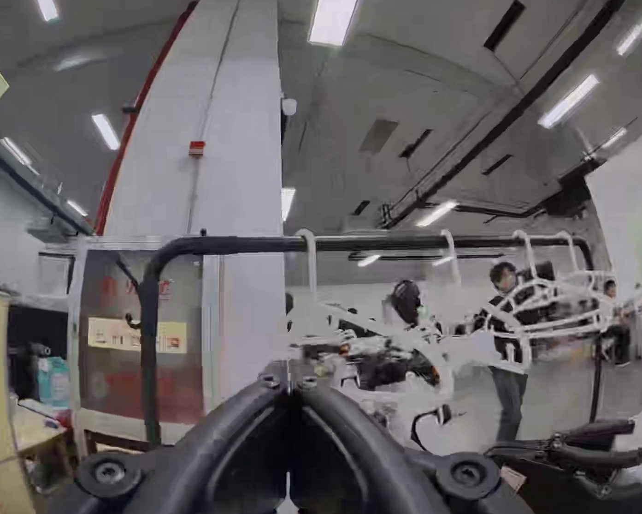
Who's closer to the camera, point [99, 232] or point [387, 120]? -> point [99, 232]
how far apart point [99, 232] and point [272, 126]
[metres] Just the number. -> 1.3
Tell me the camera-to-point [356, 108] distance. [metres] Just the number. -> 3.6
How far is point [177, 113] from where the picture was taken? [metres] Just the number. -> 1.4
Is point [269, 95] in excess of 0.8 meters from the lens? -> yes
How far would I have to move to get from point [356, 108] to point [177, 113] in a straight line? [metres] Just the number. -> 2.9
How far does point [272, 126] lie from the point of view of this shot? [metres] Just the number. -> 1.5
